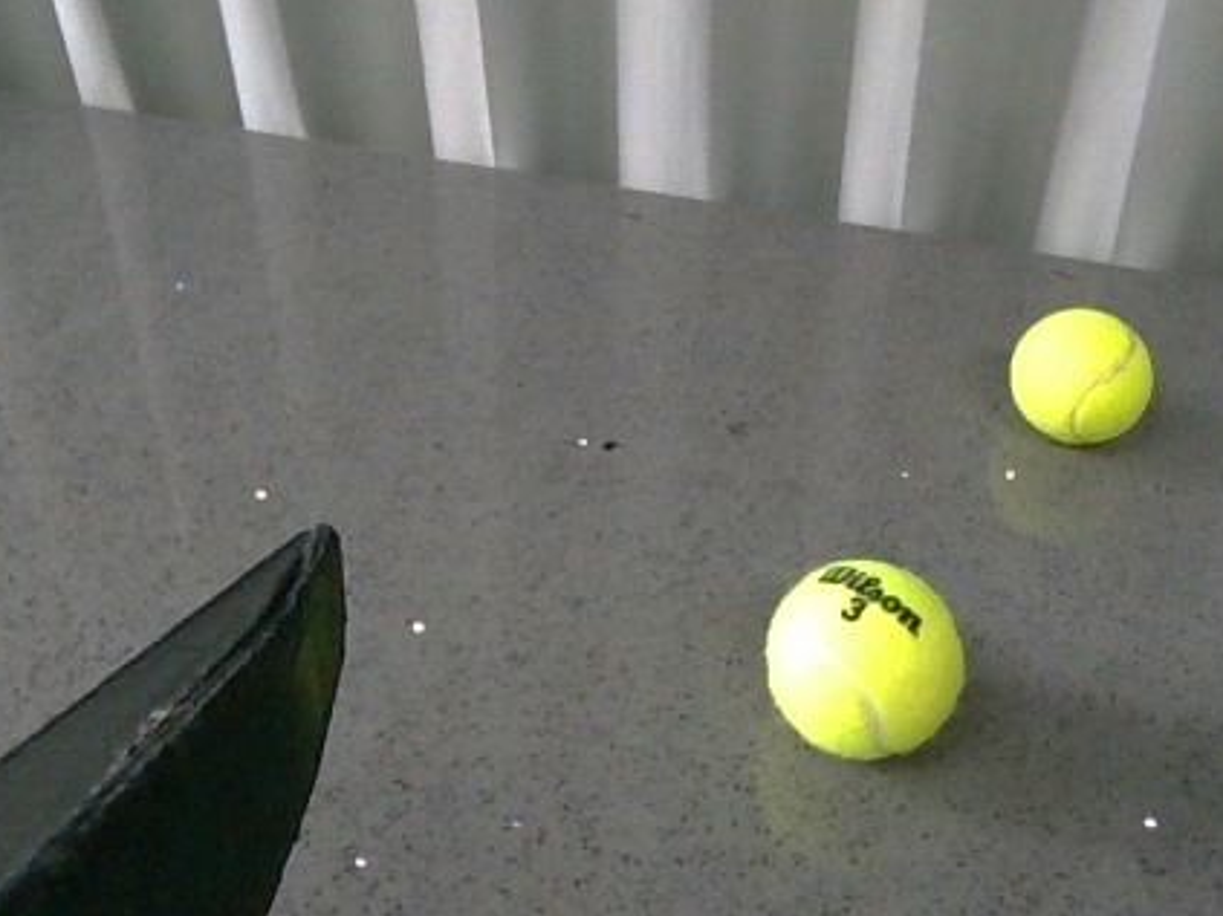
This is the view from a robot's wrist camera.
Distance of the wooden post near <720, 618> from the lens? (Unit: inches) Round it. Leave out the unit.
Not in view.
